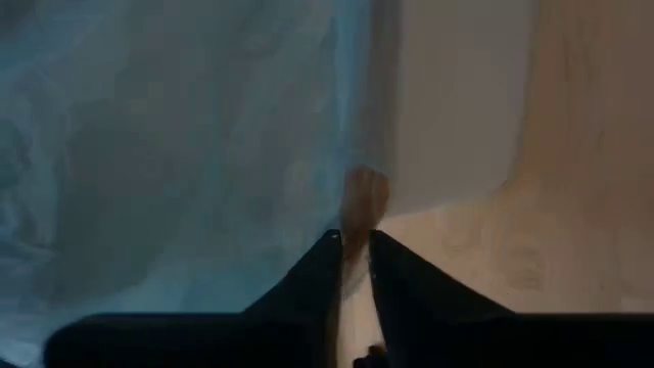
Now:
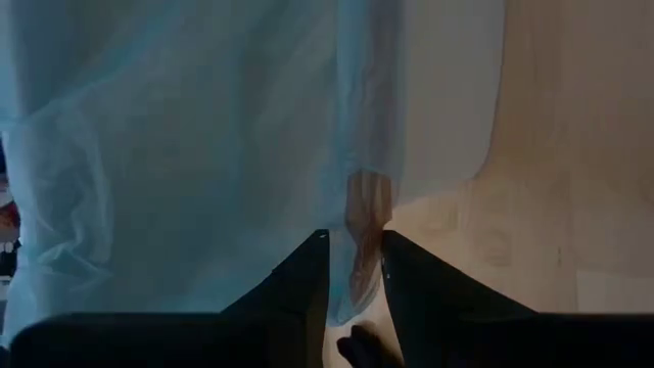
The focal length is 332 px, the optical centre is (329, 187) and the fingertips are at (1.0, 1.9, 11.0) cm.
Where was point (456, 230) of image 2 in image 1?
[479, 249]
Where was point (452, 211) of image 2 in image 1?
[475, 227]
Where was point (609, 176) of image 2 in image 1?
out of view
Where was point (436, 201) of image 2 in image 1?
[456, 215]
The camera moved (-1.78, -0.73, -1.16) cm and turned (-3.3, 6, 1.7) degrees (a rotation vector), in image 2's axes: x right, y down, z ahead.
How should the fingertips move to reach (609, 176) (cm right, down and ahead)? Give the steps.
In image 1: out of view, so can't triangulate
Depth ≈ 21.3 cm
Right of the camera ≈ 18.3 cm
Down from the camera ≈ -0.7 cm
Offset = (right, down, depth) - fingertips = (18.3, -0.7, 21.3) - (1.0, 1.9, 11.0) = (17.3, -2.6, 10.3) cm
Between the fingers? no
